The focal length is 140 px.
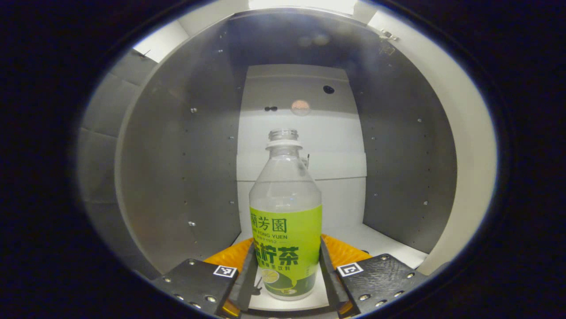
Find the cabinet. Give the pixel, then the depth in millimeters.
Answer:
[398, 146], 226 millimeters

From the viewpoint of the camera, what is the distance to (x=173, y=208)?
0.124 m

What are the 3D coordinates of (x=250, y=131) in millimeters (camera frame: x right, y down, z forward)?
(-92, -100, 398)

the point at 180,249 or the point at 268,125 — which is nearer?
the point at 180,249

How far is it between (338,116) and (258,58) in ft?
1.208

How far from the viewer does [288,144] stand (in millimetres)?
118

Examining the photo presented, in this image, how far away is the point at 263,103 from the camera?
16.02 inches

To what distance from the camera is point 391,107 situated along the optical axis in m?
0.226

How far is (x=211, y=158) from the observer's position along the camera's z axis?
0.243 metres

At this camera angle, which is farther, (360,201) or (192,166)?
(360,201)

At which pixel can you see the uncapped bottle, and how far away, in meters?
[285,212], 0.091 meters

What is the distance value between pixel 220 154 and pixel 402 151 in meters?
0.386

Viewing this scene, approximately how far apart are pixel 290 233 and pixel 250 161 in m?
0.317

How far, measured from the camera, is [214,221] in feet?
0.742

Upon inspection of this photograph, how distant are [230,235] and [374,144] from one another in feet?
1.482

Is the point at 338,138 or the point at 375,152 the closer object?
the point at 375,152

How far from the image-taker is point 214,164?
0.254 m

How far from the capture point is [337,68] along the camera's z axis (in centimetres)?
41.9

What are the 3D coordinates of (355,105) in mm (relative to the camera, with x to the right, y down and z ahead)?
(246, -213, 398)
